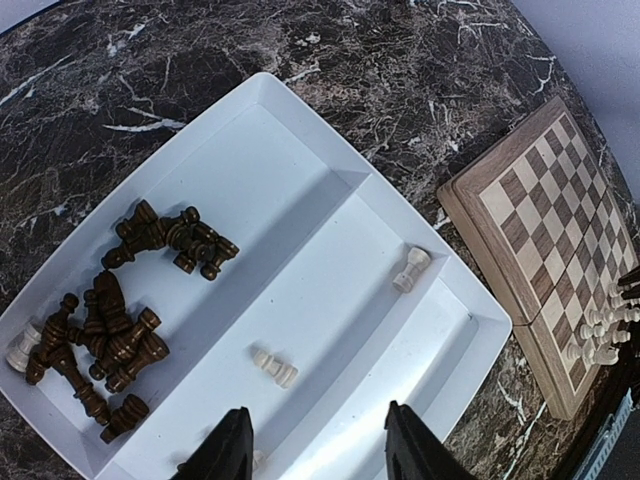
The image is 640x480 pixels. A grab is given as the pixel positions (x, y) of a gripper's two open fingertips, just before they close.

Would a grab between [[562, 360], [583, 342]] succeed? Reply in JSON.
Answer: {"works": false, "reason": "blocked"}

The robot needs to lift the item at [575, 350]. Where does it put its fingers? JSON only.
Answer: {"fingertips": [[570, 369], [574, 334]]}

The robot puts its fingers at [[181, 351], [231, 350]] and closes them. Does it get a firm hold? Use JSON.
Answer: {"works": false, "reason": "slips"}

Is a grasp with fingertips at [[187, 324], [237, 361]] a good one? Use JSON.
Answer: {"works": true}

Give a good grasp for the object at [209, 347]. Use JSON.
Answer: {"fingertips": [[186, 340], [219, 368]]}

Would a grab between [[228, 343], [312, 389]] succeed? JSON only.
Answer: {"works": false, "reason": "blocked"}

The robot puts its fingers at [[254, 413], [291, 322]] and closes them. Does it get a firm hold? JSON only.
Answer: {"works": true}

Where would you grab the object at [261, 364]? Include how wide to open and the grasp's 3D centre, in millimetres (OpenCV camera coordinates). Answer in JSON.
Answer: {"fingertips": [[257, 391], [285, 343]], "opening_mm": 37, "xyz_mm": [-25, 80, 208]}

